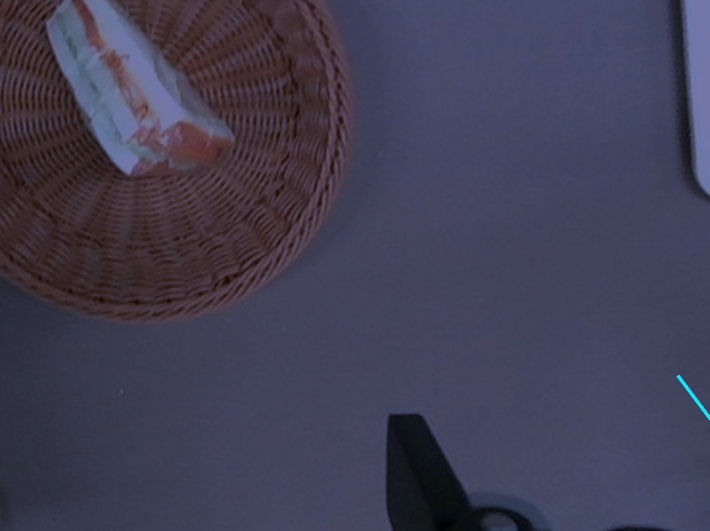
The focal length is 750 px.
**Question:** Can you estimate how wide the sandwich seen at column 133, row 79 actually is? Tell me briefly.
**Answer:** Approximately 6.1 cm.

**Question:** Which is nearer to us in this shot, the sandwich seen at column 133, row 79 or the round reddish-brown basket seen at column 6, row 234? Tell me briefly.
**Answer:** The sandwich.

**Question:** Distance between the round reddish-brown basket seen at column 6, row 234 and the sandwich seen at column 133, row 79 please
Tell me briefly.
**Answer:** Just about 16.9 cm.

